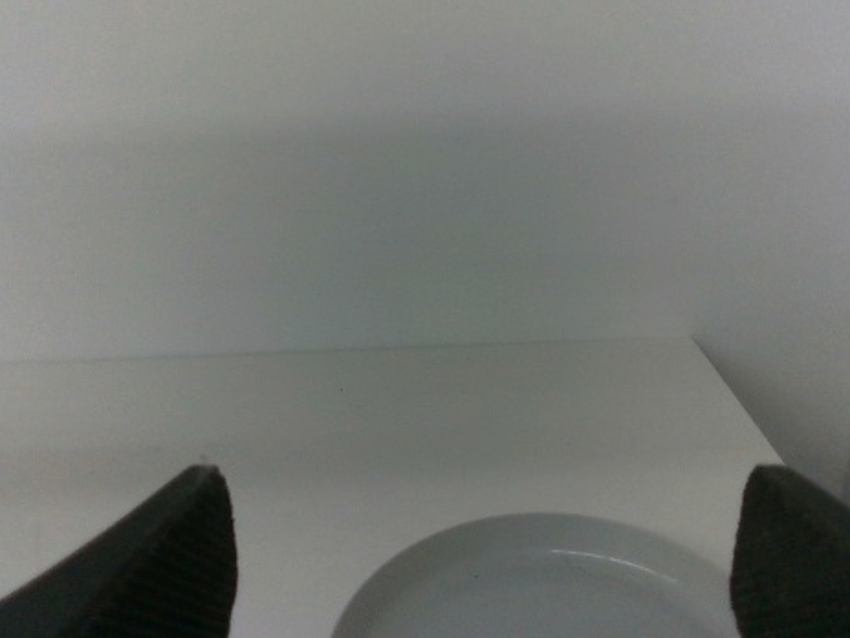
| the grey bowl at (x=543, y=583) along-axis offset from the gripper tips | 8.9 inches |
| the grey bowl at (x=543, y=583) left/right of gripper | right |
